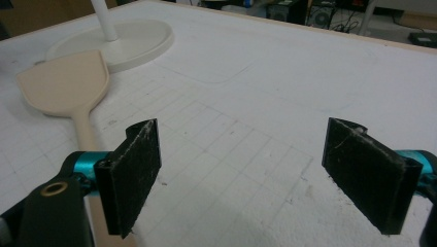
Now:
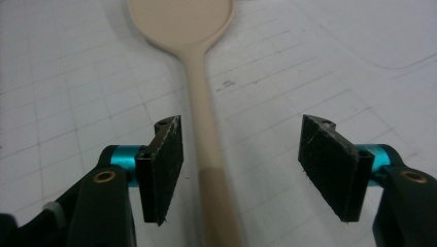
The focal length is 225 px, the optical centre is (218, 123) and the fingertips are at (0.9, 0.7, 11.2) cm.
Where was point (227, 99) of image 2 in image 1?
[111, 132]
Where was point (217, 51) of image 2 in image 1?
[103, 106]
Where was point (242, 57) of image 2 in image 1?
[121, 104]
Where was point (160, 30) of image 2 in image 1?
[54, 104]
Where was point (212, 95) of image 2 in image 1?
[100, 132]
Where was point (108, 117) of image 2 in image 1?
[13, 173]
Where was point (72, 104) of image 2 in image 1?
out of view
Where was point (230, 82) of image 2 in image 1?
[113, 121]
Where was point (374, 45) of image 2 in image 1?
[209, 72]
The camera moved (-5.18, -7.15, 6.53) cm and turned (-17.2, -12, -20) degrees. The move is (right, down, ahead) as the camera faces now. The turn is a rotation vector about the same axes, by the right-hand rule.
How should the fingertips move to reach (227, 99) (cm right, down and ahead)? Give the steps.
In image 1: (111, 132)
Lens distortion: small
Corrected for the turn = (111, 132) rotated by (17.2, 12, 20) degrees = (174, 37)
Shift in y = 37 - 99 = -62 px
Pixels from centre = 37 - 123 = -86 px
Depth = (focal length * move down - pixels from centre * move ahead) / shift = (225 * (-7.15) - (-86) * 6.53) / (-62) = (-1608.75 - (-561.58)) / (-62) = -1047.17 / (-62) = 16.9 cm
Right of the camera = (x - centre x) * depth / focal length = (227 - 218) * 16.9 / 225 = 0.7 cm
Down from the camera = (y - centre y) * depth / focal length = (99 - 123) * 16.9 / 225 = -1.8 cm
From the fingertips = (right, down, depth) - fingertips = (0.7, -1.8, 16.9) - (0.9, 0.7, 11.2) = (-0.2, -2.5, 5.7) cm
Between the fingers? no
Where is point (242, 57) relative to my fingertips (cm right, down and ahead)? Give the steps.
In image 1: (121, 104)
Lens distortion: small
Corrected for the turn = (121, 104) rotated by (17.2, 12, 20) degrees = (191, 11)
Shift in x = 191 - 242 = -51 px
Pixels from centre = 191 - 218 = -27 px
Depth = (focal length * move right - pixels from centre * move ahead) / shift = (225 * (-5.18) - (-27) * 6.53) / (-51) = (-1165.5 - (-176.31)) / (-51) = -989.19 / (-51) = 19.4 cm
Right of the camera = (x - centre x) * depth / focal length = (242 - 218) * 19.4 / 225 = 2.1 cm
Down from the camera = (y - centre y) * depth / focal length = (57 - 123) * 19.4 / 225 = -5.7 cm
From the fingertips = (right, down, depth) - fingertips = (2.1, -5.7, 19.4) - (0.9, 0.7, 11.2) = (1.2, -6.4, 8.2) cm
Between the fingers? no
